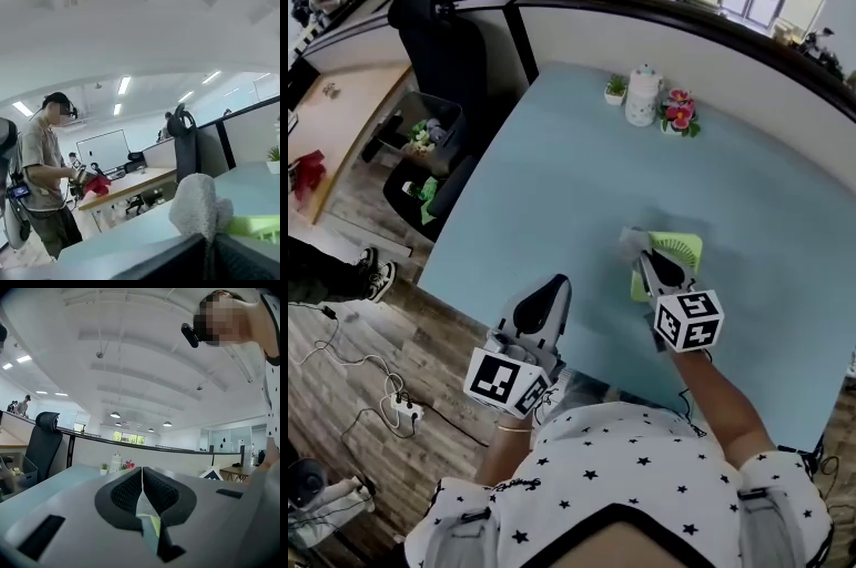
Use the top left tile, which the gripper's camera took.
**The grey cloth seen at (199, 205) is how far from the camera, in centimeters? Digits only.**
10.4

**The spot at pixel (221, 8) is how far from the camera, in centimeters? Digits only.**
277.0

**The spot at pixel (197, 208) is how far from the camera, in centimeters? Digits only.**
10.4

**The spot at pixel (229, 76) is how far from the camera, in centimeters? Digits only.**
481.0

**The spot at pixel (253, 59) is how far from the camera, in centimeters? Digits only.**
299.2

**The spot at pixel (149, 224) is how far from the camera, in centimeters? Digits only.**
43.8

